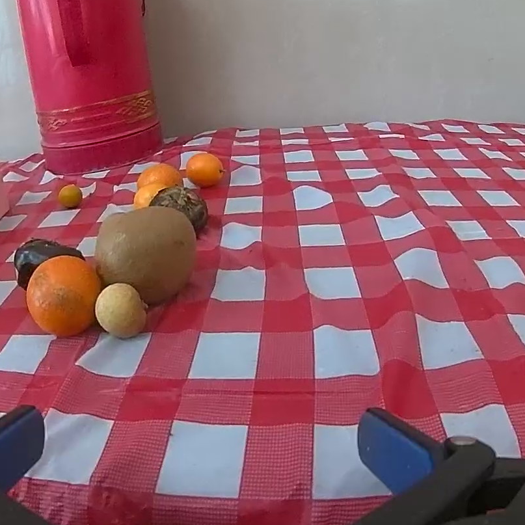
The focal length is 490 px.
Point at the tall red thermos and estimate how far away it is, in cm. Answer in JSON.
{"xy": [84, 30], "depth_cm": 44.4}
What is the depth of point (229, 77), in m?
0.60
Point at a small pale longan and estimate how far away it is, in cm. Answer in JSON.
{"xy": [120, 310], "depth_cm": 23.6}
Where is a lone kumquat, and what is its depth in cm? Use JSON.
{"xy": [69, 196], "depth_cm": 42.6}
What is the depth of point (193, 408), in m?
0.20
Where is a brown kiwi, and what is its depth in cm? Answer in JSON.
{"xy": [145, 256], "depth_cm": 25.2}
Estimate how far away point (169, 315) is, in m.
0.26
